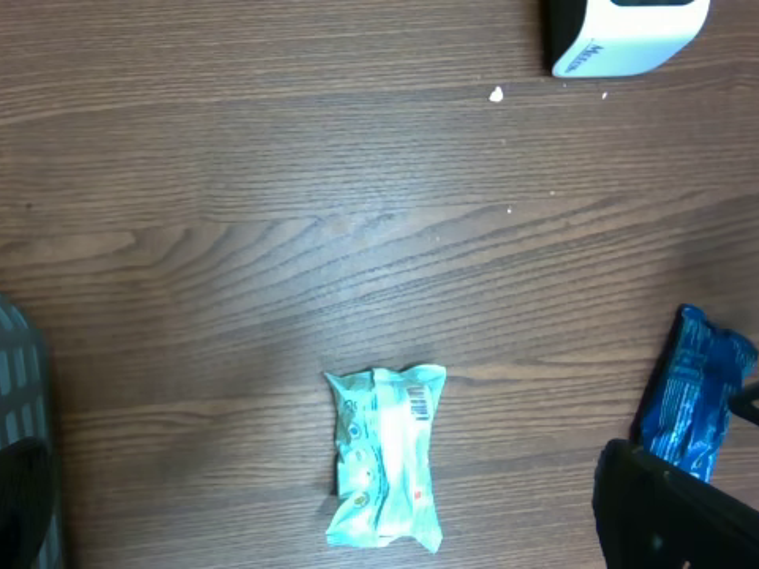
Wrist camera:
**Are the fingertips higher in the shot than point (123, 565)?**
Yes.

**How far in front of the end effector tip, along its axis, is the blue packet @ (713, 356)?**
25.5cm.

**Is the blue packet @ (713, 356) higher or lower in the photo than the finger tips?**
Higher.

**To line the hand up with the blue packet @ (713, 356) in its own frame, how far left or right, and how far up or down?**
Right: 30.3cm; down: 14.7cm.

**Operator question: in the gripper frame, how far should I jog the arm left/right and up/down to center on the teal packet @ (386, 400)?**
Right: 4.8cm; down: 15.4cm.

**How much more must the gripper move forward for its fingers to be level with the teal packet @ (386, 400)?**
21.2cm.

